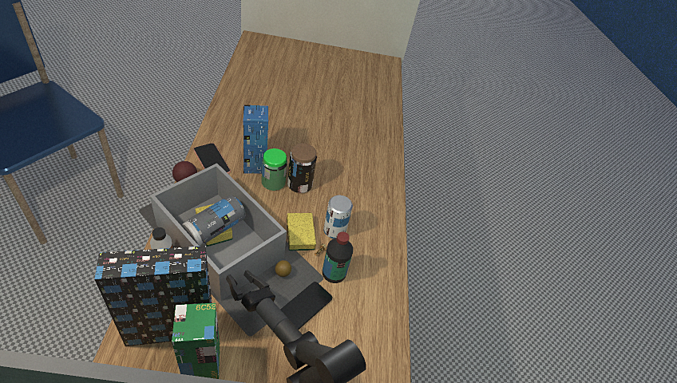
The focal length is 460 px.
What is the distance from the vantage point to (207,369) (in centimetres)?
95.0

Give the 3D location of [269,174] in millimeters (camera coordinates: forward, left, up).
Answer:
(1334, 202, 50)

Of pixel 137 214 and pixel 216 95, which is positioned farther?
pixel 137 214

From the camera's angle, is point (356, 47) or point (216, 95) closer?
point (216, 95)

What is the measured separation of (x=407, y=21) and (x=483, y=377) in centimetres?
150.8

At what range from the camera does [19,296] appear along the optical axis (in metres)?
1.826

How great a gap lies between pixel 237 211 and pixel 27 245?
1364 mm

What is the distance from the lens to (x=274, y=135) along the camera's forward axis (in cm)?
156.2

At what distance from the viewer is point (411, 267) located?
2199 mm

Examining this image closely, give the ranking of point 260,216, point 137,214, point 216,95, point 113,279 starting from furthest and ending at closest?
point 137,214
point 216,95
point 260,216
point 113,279

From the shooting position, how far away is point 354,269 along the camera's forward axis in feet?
4.074

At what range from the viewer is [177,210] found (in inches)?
49.48

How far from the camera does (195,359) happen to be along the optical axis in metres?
0.907

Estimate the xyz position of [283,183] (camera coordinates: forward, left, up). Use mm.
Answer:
(1380, 168, 25)

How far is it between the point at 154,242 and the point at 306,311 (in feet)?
1.318

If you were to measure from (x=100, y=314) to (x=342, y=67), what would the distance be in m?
1.404

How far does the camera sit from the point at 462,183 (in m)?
2.656

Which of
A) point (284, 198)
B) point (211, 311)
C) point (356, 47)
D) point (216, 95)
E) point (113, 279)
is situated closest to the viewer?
point (113, 279)

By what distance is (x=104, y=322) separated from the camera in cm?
180.5

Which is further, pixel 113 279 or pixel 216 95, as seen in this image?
pixel 216 95

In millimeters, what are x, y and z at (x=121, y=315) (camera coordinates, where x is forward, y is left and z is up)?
(916, 435, -249)

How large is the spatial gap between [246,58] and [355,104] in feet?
1.621

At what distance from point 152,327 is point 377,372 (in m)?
0.510
